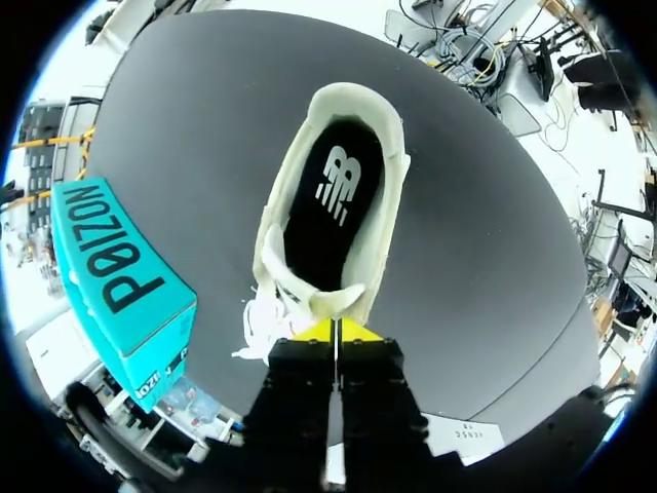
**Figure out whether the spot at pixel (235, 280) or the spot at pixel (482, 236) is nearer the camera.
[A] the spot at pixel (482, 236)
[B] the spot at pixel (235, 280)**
A

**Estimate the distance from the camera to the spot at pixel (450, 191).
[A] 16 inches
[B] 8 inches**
B

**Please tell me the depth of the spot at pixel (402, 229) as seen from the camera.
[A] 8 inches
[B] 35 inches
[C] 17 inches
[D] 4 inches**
A

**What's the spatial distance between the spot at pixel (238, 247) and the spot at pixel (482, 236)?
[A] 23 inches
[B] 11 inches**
B

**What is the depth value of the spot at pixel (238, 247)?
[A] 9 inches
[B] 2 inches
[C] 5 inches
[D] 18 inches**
A

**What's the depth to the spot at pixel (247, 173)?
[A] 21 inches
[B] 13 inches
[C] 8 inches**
C

